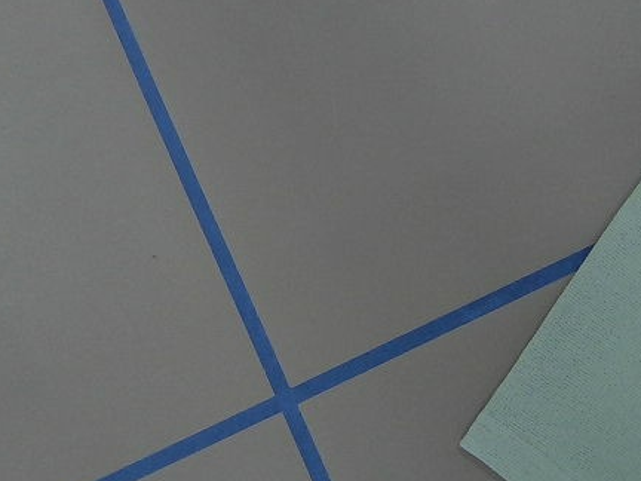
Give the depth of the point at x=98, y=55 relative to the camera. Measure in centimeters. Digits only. 45
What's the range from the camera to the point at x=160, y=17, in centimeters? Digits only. 45
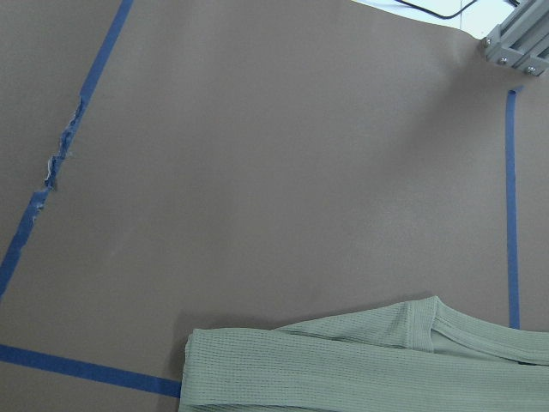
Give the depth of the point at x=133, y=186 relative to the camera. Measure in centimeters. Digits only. 32
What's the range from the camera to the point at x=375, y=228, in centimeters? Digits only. 34
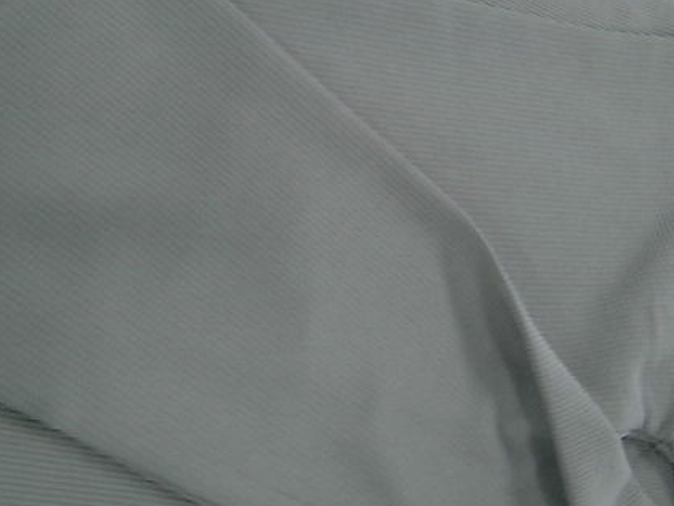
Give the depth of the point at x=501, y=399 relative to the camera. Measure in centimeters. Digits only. 29
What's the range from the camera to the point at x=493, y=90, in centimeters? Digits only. 31
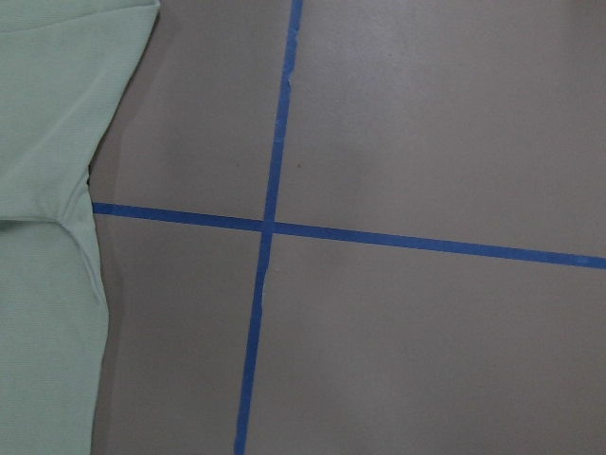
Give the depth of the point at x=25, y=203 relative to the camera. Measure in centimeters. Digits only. 38
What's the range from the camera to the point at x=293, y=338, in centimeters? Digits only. 38
